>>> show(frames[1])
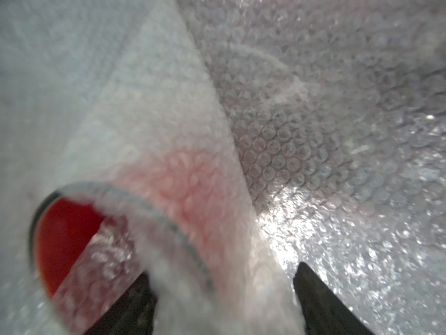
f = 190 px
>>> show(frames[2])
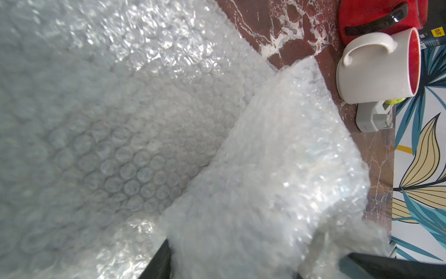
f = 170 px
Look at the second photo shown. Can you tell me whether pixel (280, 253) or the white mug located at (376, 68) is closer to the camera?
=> Pixel (280, 253).
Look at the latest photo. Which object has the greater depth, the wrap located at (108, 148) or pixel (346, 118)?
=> Pixel (346, 118) is the more distant one.
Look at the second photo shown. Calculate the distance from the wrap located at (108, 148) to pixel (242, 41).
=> Looks like 147 mm.
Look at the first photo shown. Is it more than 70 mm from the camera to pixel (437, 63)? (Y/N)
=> Y
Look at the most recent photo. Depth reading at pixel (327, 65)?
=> Roughly 269 mm.
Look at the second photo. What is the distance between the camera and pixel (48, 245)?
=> That's 89 mm.
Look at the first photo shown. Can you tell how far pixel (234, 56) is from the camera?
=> The camera is 132 mm from pixel (234, 56).
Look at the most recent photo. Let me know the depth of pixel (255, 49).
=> Looks like 179 mm.
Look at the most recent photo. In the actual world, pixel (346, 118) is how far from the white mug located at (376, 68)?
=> It's about 94 mm.
